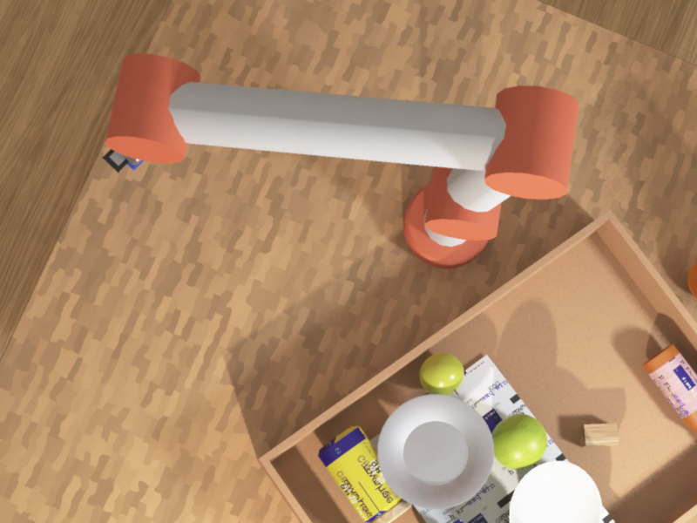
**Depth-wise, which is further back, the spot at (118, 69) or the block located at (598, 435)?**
the spot at (118, 69)

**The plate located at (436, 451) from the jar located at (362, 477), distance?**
roughly 0.11 m

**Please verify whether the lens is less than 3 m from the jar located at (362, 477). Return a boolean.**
true

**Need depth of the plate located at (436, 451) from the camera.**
roughly 1.81 m

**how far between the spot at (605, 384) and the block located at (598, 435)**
roughly 0.08 m

